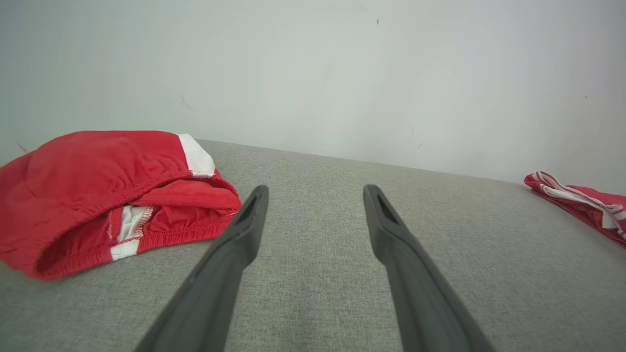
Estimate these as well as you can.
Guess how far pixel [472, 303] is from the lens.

Estimated at 18.6 centimeters.

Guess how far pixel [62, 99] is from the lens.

Estimated at 51.0 centimeters.

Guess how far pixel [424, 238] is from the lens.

Estimated at 24.1 centimeters.

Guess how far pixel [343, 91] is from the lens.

Estimated at 51.6 centimeters.

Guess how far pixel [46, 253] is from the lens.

Estimated at 15.3 centimeters.

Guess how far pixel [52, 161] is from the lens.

Estimated at 21.1 centimeters.

